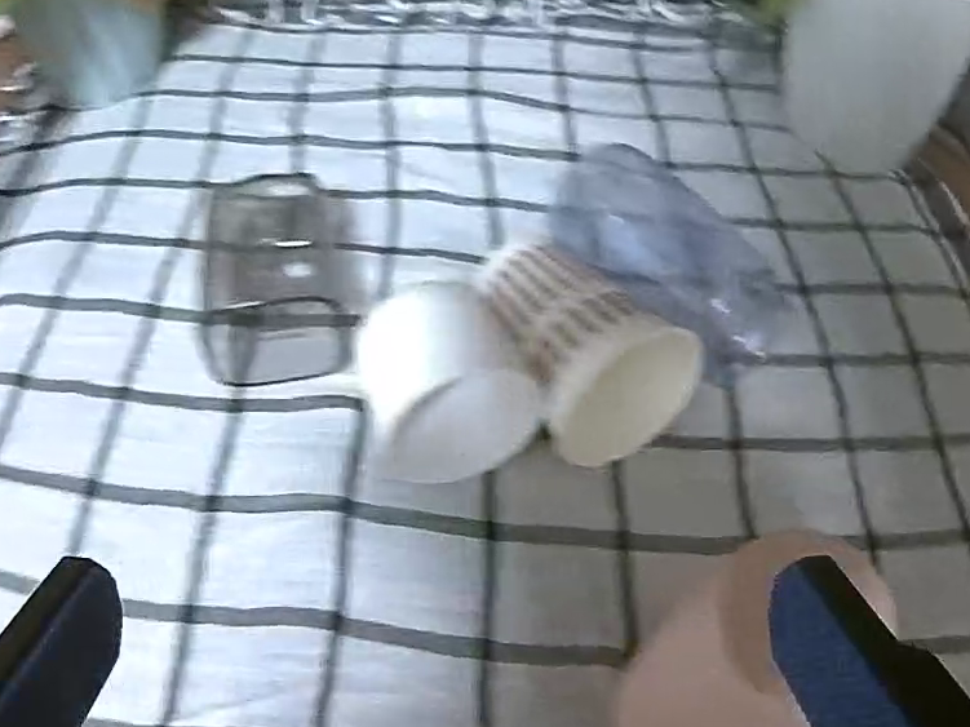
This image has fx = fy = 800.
> Check whether the width of the plain white paper cup near column 450, row 390 is under 3 cm. Return JSON.
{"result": false}
> Any idea how far the sunflower pot near column 91, row 23 is from the grey-and-white checked cloth near column 357, row 700 in cm? Return JSON.
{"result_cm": 45.1}
> Order the sunflower pot near column 91, row 23 and the grey-and-white checked cloth near column 357, row 700 by distance to the camera: which is closest? Return JSON.
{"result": "grey-and-white checked cloth"}
